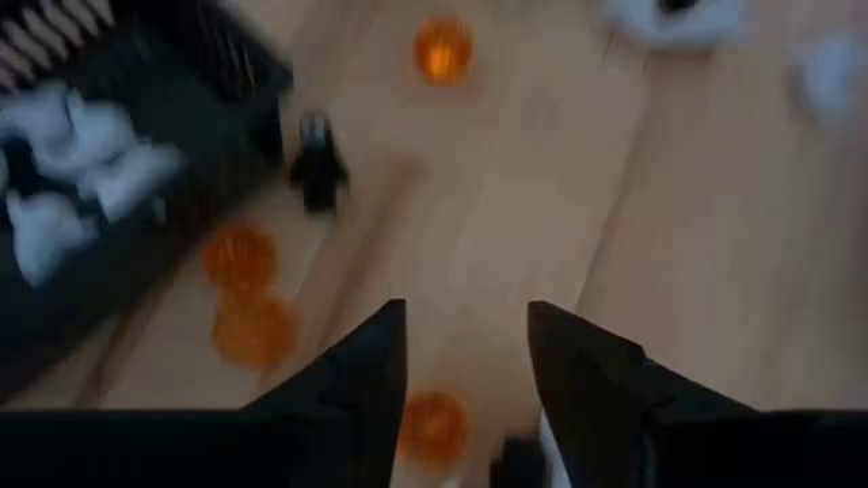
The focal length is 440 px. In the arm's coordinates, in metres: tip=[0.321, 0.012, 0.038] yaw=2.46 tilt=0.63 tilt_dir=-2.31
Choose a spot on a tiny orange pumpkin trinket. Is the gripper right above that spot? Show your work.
Tiny orange pumpkin trinket: pixel (444, 38)
Going straight down, the gripper lands at: (460, 338)
Error right in the image ~ -0.006 m
Error up in the image ~ 0.117 m
Image right, in the arm's axes = (cos(yaw), sin(yaw)) = (cos(2.46), sin(2.46)) = (-0.777, 0.630)
Image up, in the arm's axes = (-sin(yaw), cos(yaw)) = (-0.630, -0.777)
Move = error right * image right + error up * image up = -0.006 * (-0.777, 0.630) + 0.117 * (-0.630, -0.777) = (-0.069, -0.095) m
New position = tip + move = (0.321, 0.012) + (-0.069, -0.095) = (0.252, -0.083) m
Length of the move = sqrt((-0.069)**2 + (-0.095)**2) = 0.117 m
Lined up (within 0.02 m)? 0.117 >= 0.02, so no
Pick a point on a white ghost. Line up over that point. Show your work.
White ghost: pixel (707, 26)
Going straight down, the gripper lands at: (460, 338)
Error right in the image ~ 0.101 m
Error up in the image ~ 0.125 m
Image right, in the arm's axes = (cos(yaw), sin(yaw)) = (cos(2.46), sin(2.46)) = (-0.777, 0.630)
Image up, in the arm's axes = (-sin(yaw), cos(yaw)) = (-0.630, -0.777)
Move = error right * image right + error up * image up = 0.101 * (-0.777, 0.630) + 0.125 * (-0.630, -0.777) = (-0.157, -0.033) m
New position = tip + move = (0.321, 0.012) + (-0.157, -0.033) = (0.164, -0.021) m
Length of the move = sqrt((-0.157)**2 + (-0.033)**2) = 0.160 m
Lined up before the move (within 0.02 m)? 0.160 >= 0.02, so no
